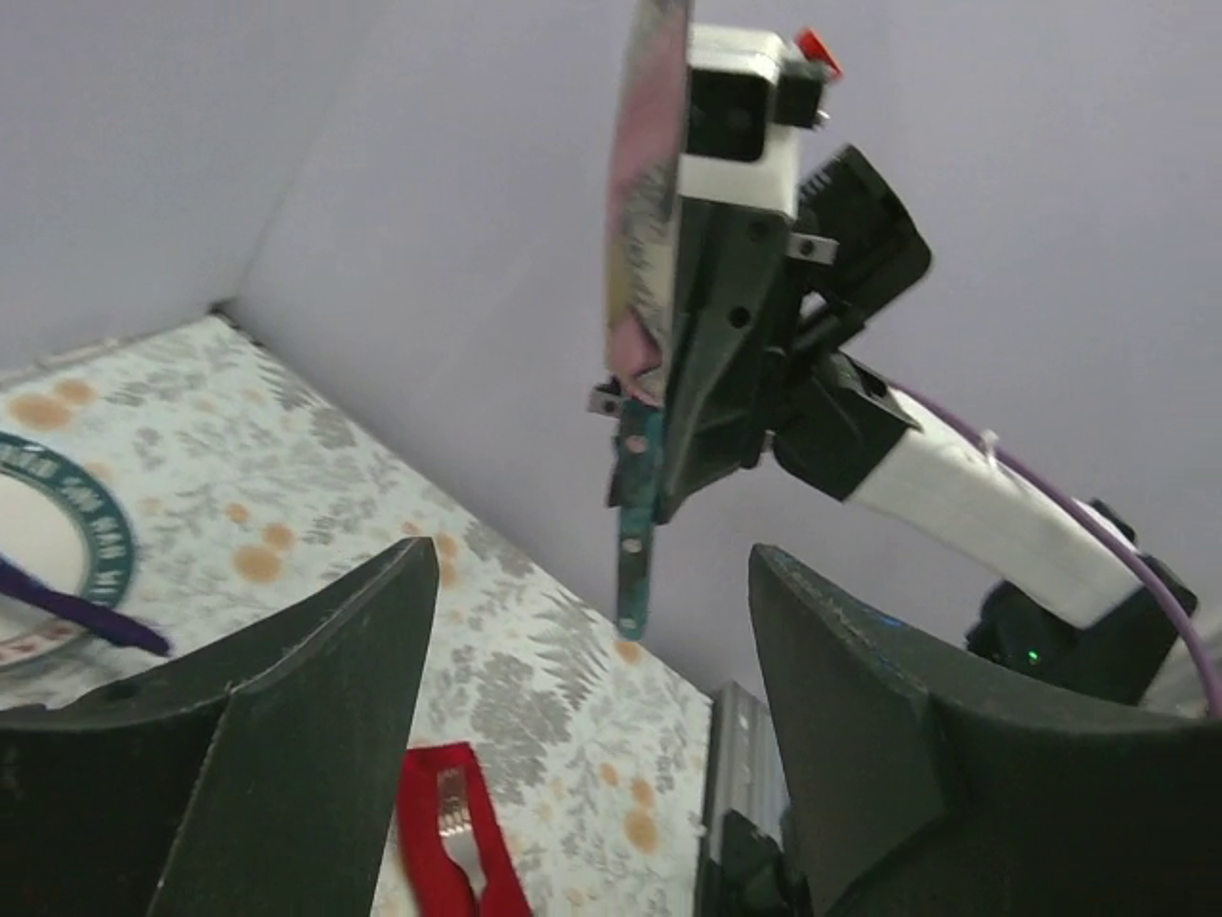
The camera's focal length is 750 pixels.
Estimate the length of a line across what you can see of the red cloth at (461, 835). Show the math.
True size ≈ 7.5 cm
Edges: (402, 856), (496, 823)
Apparent size = sqrt((496 - 402)^2 + (856 - 823)^2) = 100 px
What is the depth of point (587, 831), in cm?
62.6
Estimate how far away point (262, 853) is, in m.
0.074
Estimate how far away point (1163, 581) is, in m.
0.415
